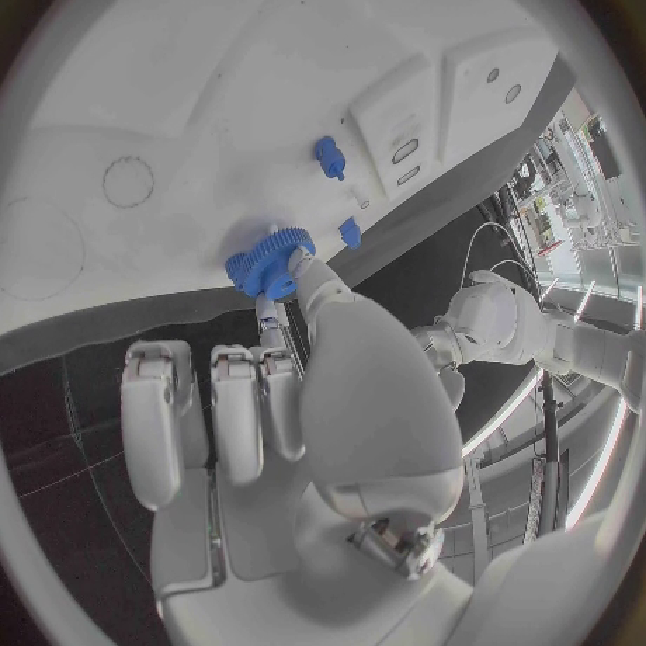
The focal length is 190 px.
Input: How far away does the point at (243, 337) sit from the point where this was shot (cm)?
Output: 68.6 centimeters
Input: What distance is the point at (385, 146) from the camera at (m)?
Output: 0.109 meters
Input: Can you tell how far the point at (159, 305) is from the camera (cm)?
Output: 12.9 centimeters
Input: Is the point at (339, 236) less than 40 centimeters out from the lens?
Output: yes
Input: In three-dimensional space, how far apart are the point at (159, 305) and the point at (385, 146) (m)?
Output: 0.209 meters
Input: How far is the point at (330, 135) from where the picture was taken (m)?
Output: 0.092 meters
